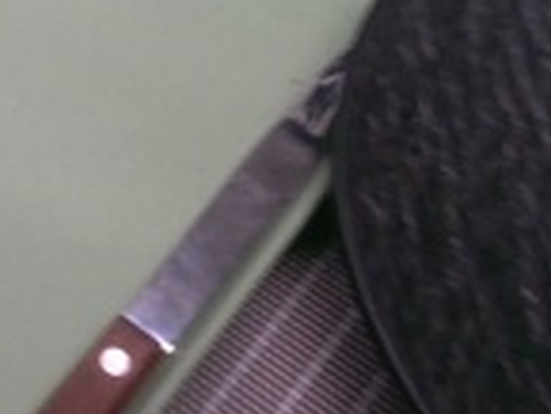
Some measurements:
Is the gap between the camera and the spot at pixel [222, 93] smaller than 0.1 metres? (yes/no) No.
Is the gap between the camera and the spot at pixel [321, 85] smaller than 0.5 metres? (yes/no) Yes.
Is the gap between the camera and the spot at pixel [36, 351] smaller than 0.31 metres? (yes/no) Yes.
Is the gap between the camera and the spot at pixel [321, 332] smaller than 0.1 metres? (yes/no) No.
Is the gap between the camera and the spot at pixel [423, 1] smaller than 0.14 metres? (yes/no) No.
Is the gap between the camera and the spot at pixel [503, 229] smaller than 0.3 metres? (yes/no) Yes.
